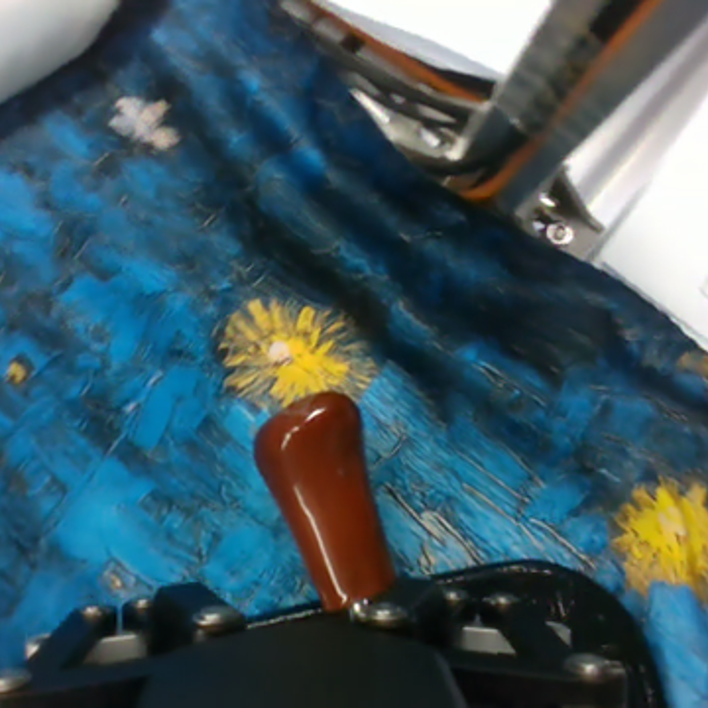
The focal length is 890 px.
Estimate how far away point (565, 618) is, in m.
0.34
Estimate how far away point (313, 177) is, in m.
0.36
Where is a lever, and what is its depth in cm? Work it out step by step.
Position in the image: (307, 443)
Edges: (285, 516), (369, 488)
Apparent size = sqrt((369 - 285)^2 + (516 - 488)^2) = 89 px
True size ≈ 3.1 cm
Depth = focal length * true size / apparent size = 890 * 3.1 / 89 = 31.0 cm
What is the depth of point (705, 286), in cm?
36.5
